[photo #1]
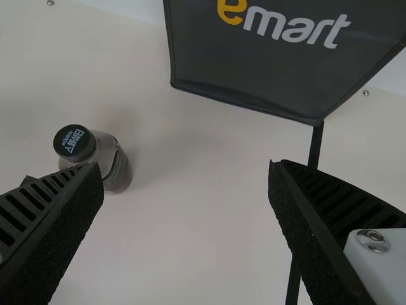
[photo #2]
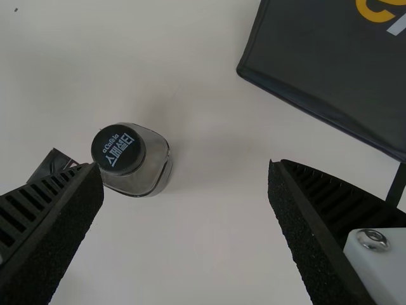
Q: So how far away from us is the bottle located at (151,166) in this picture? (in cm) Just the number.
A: 22
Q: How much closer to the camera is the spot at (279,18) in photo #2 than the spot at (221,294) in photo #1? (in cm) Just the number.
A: 11
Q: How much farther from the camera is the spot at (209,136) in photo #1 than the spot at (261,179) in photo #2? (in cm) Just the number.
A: 9
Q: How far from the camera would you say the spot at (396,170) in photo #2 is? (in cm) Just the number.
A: 37
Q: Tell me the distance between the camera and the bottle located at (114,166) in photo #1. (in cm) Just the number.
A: 31
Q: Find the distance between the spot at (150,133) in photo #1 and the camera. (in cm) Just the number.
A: 45
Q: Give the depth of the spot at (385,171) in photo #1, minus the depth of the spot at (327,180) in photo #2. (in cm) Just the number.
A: 36
